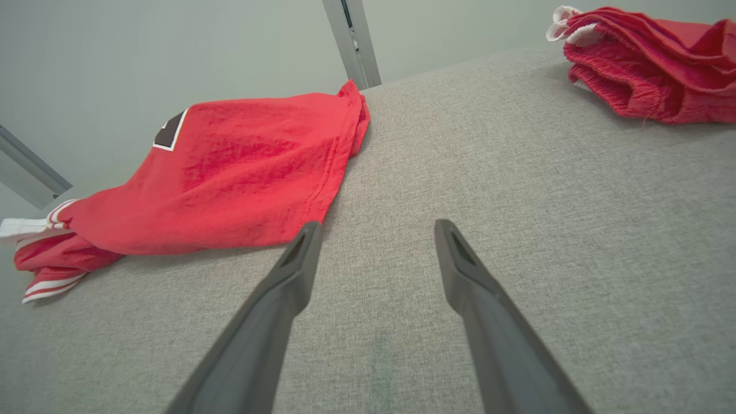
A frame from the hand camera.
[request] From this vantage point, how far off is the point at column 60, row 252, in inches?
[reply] 9.0
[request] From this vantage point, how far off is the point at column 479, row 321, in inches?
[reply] 2.7
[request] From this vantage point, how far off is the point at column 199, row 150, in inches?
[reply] 9.0
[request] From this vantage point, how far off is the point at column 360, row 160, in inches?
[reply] 10.2
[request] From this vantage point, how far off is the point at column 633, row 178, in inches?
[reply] 6.8
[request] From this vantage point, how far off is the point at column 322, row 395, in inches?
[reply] 5.6
